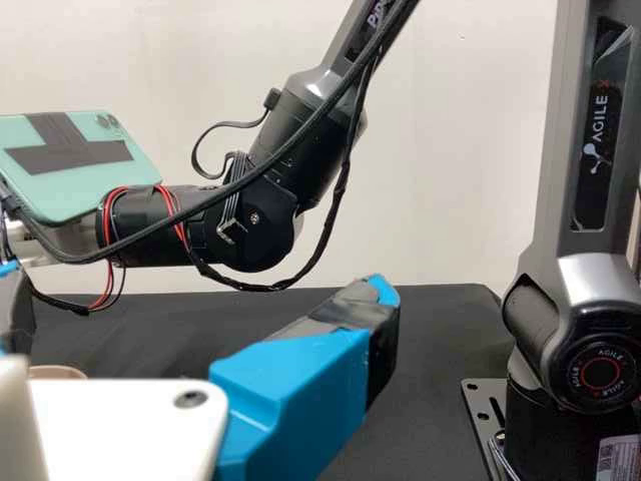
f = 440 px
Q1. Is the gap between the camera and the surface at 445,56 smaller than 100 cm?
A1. Yes.

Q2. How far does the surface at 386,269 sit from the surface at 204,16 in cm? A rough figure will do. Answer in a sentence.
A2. The vector from the surface at 204,16 to the surface at 386,269 has a length of 47 cm.

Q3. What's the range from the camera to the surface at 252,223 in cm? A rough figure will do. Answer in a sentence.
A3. The surface at 252,223 is at a depth of 31 cm.

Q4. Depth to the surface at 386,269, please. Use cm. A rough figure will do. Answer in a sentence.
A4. The distance between the camera and the surface at 386,269 comes out to 73 cm.

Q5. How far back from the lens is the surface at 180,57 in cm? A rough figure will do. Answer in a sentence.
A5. In this image, the depth of the surface at 180,57 is roughly 66 cm.

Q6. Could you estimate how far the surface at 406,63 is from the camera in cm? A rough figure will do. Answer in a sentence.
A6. As far as I can tell, the surface at 406,63 is 65 cm from the camera.

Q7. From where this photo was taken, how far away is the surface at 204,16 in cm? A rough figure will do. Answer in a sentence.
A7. Seen from the camera, the surface at 204,16 lies at a depth of 64 cm.

